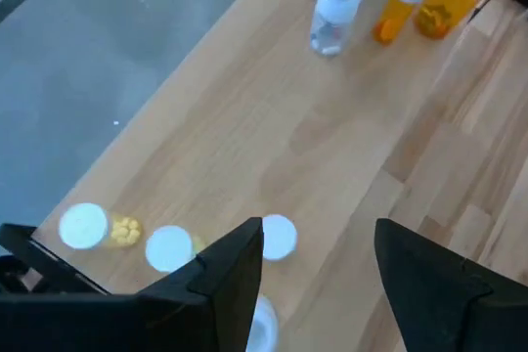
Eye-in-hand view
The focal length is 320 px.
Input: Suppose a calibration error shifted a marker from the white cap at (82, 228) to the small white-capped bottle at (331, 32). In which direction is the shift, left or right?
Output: Right
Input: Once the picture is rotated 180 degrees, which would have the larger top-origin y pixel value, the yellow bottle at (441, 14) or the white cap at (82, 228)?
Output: The yellow bottle
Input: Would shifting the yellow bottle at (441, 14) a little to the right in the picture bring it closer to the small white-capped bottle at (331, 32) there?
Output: No
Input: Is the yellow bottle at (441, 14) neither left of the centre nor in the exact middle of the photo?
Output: Yes
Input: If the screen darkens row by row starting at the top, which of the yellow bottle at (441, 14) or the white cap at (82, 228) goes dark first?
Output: The yellow bottle
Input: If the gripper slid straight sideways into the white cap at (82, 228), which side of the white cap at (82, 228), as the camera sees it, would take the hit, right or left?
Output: Right
